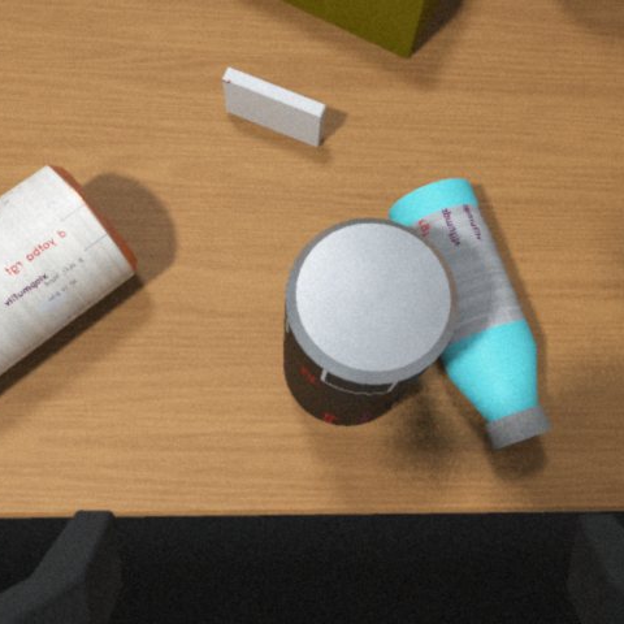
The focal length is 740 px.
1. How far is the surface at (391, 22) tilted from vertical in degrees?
~0 degrees
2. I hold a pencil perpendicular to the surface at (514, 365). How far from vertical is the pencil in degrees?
~22 degrees
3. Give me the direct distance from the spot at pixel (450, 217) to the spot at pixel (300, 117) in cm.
~10.2 cm
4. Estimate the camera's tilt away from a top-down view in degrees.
~17 degrees
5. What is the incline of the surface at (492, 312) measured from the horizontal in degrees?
~2 degrees
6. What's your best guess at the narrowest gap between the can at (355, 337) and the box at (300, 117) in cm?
~9.5 cm
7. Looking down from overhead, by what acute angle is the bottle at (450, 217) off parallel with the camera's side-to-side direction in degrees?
~72 degrees
